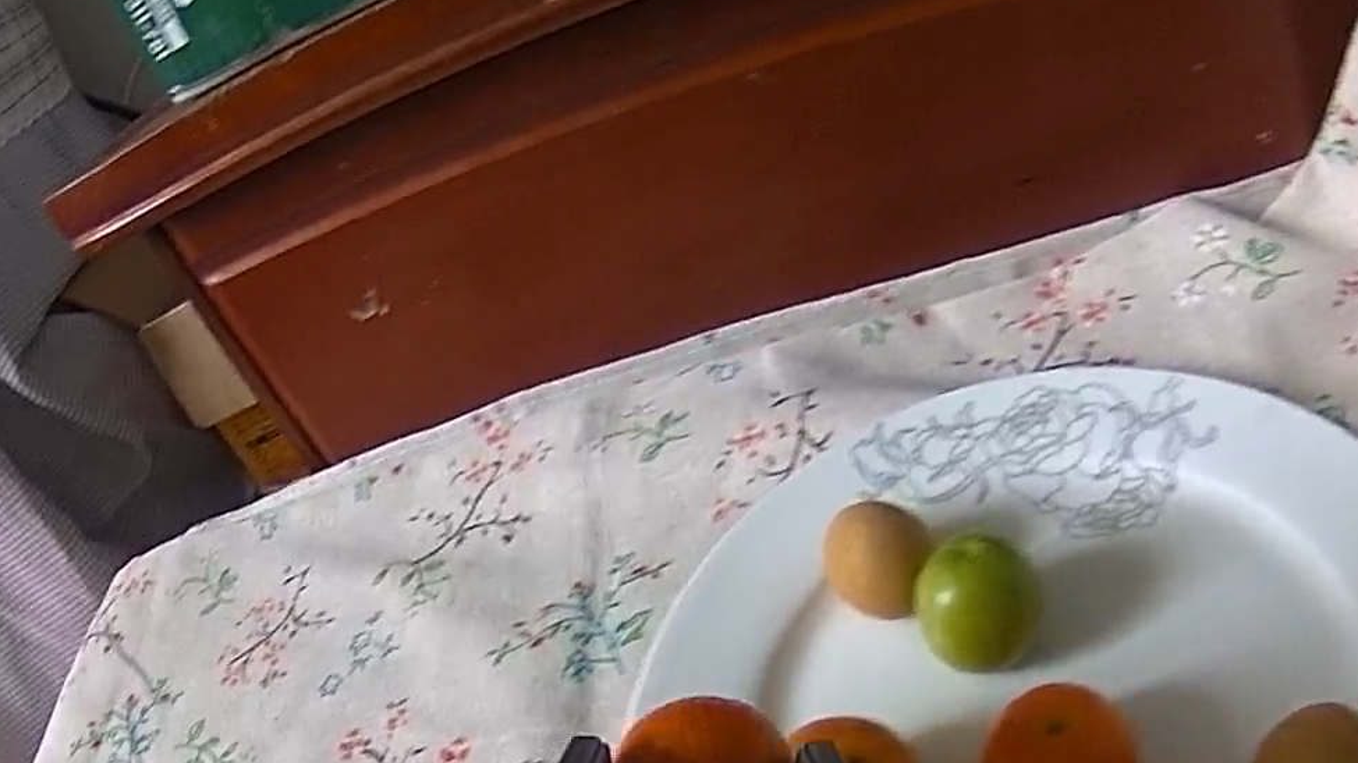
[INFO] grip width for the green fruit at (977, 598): 0.028 metres
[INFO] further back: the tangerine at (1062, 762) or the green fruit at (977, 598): the green fruit
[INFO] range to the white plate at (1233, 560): 0.230 metres
